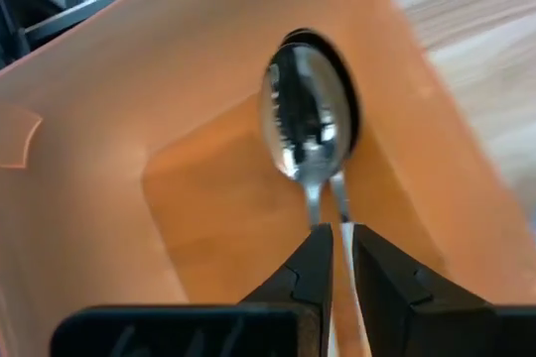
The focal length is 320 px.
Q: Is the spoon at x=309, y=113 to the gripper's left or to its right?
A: left
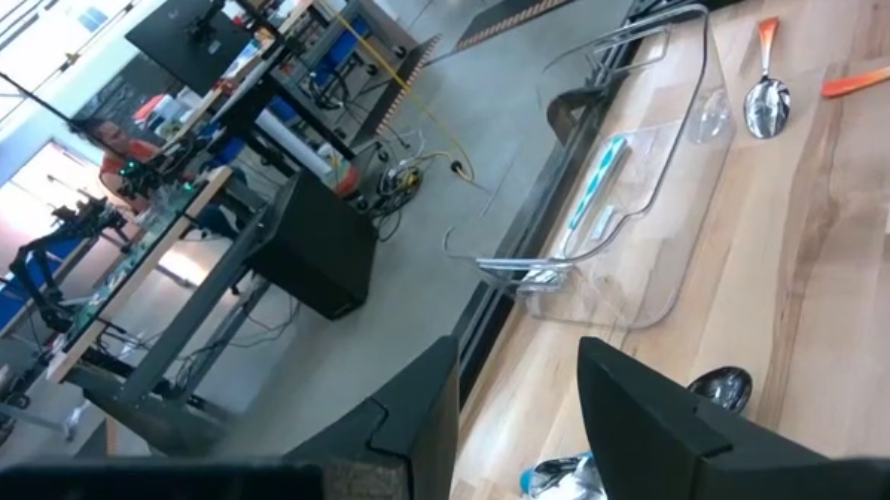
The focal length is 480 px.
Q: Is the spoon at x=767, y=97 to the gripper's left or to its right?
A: right
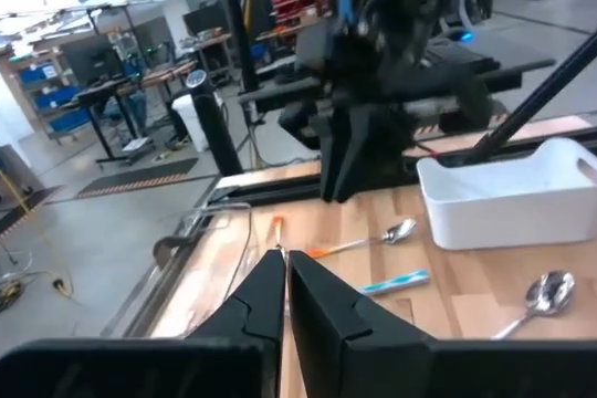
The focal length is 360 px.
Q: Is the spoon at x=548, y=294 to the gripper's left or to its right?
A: right
